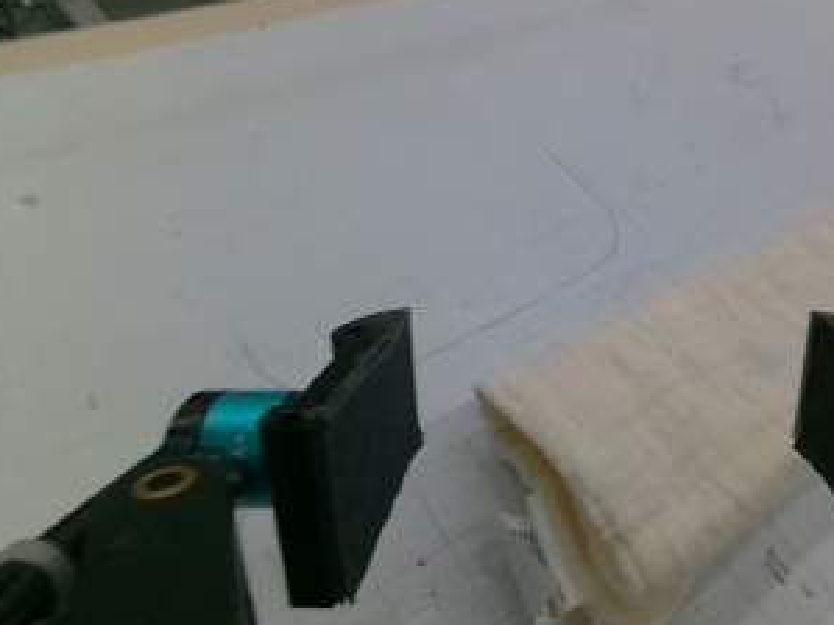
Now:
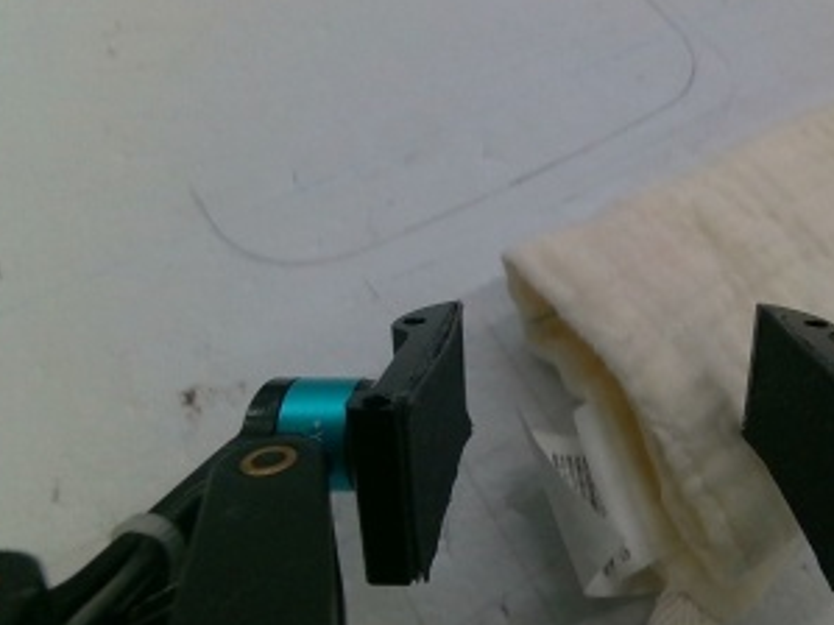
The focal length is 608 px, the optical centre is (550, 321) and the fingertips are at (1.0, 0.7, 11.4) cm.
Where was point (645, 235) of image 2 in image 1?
[574, 367]
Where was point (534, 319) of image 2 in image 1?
[497, 431]
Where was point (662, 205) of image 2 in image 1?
[586, 345]
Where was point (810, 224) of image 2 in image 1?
[692, 356]
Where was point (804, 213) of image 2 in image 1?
[688, 348]
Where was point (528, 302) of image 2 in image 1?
[493, 418]
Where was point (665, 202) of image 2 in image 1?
[588, 343]
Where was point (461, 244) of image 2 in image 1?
[442, 376]
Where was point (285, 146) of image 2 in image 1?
[309, 303]
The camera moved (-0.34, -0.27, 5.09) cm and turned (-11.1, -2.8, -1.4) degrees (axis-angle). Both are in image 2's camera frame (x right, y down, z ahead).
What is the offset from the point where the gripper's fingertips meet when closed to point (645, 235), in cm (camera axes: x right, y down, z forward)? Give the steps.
Match in image 1: (574, 367)
Lens distortion: small
With the camera's turn undone = (574, 367) rotated by (11.1, 2.8, 1.4) degrees = (604, 250)
Parallax in x = 604 - 645 = -41 px
Pixels from centre = 604 - 550 = 54 px
Depth = (focal length · move right - pixels from centre · move ahead) / parallax = (608 · (-0.34) - 54 · 5.09) / (-41) = (-206.72 - 274.86) / (-41) = -481.58 / (-41) = 11.7 cm
Right of the camera = (x - centre x) · depth / focal length = (645 - 550) · 11.7 / 608 = 1.8 cm
Down from the camera = (y - centre y) · depth / focal length = (235 - 321) · 11.7 / 608 = -1.7 cm
From the fingertips = (right, down, depth) - fingertips = (1.8, -1.7, 11.7) - (1.0, 0.7, 11.4) = (0.8, -2.4, 0.3) cm
Is that point where the fingertips would close? no
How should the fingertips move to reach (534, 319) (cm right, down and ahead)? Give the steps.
Match in image 1: (497, 431)
Lens distortion: small, but the shift is too small to rely on once the turn is undone
Depth by eye ≈ 12.1 cm
Right of the camera = (x - centre x) · depth / focal length = (534 - 550) · 12.1 / 608 = -0.3 cm
Down from the camera = (y - centre y) · depth / focal length = (319 - 321) · 12.1 / 608 = 0.0 cm
From the fingertips = (right, down, depth) - fingertips = (-0.3, 0.0, 12.1) - (1.0, 0.7, 11.4) = (-1.3, -0.7, 0.7) cm
Is that point where the fingertips would close? maybe
